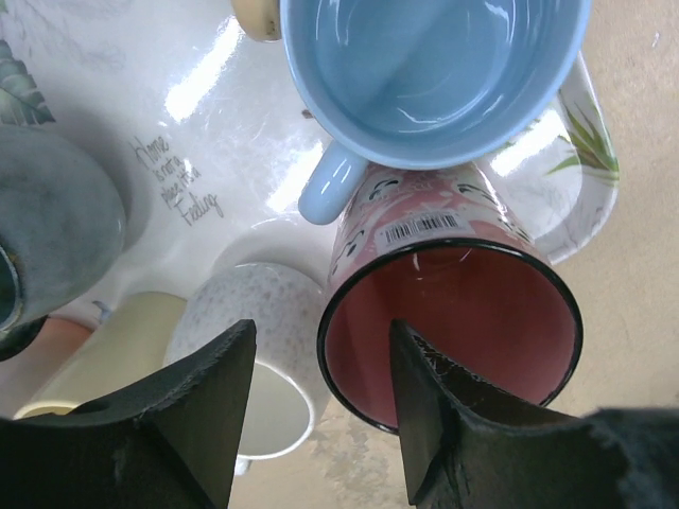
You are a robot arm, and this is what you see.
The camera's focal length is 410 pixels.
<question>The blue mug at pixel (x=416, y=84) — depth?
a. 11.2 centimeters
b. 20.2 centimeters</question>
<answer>b.</answer>
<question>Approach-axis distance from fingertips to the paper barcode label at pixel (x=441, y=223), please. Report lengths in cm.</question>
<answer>1.2 centimeters.</answer>
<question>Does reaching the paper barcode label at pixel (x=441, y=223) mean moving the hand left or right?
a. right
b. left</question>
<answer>a.</answer>
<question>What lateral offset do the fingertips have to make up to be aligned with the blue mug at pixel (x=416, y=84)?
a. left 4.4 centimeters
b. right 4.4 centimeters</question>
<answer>b.</answer>
